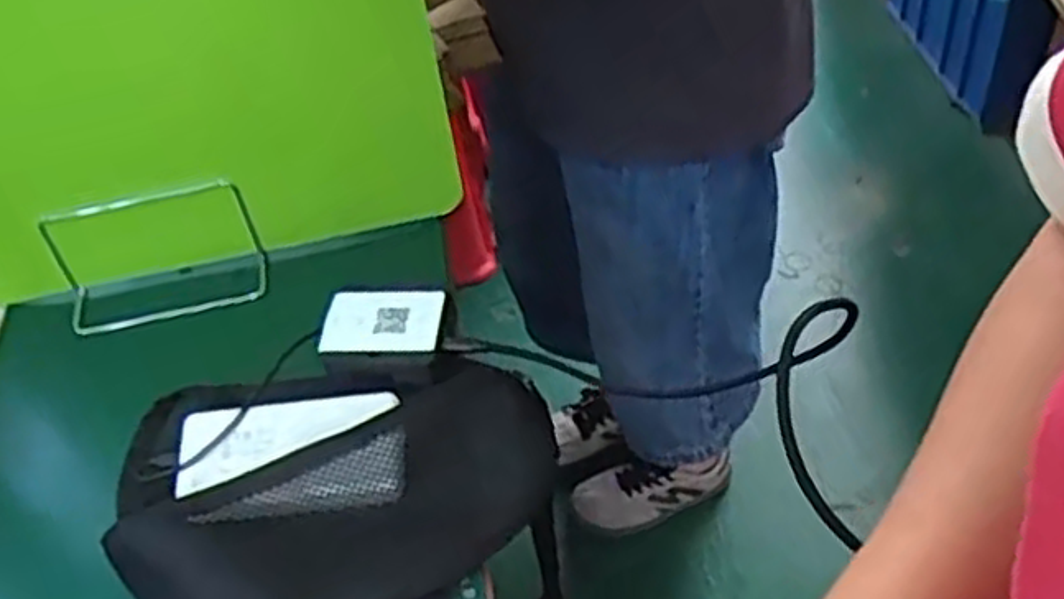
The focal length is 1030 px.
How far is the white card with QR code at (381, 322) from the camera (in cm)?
68.7
